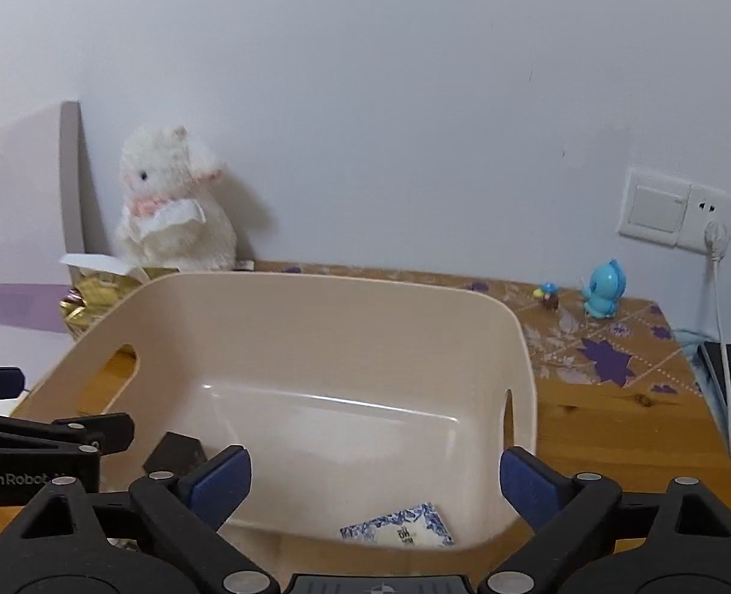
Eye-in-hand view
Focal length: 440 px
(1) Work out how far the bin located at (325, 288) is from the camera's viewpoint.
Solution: Approximately 341 mm
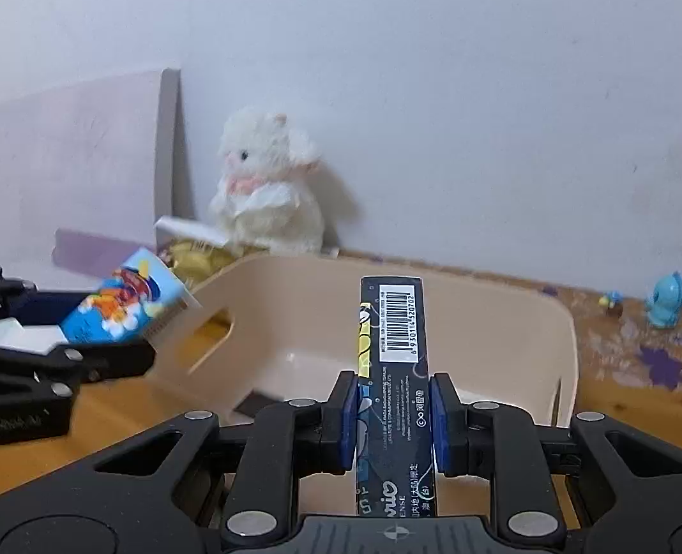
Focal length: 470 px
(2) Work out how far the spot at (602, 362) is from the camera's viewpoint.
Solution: Approximately 458 mm
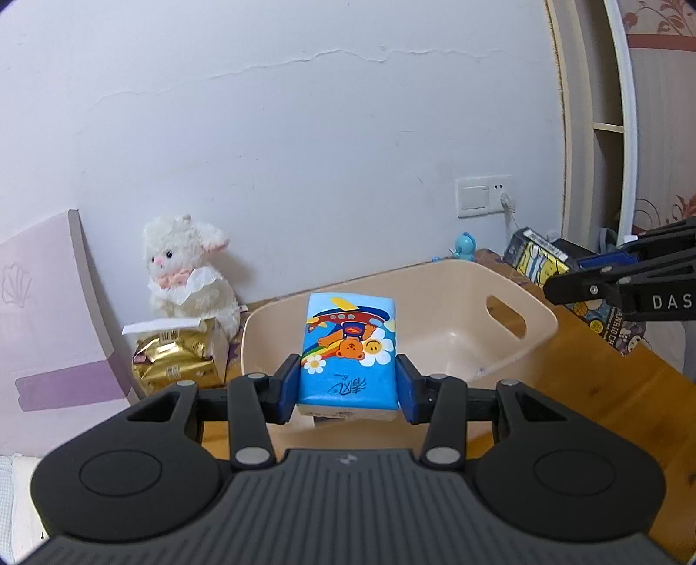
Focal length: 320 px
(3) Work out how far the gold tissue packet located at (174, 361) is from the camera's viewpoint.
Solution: Approximately 405 mm
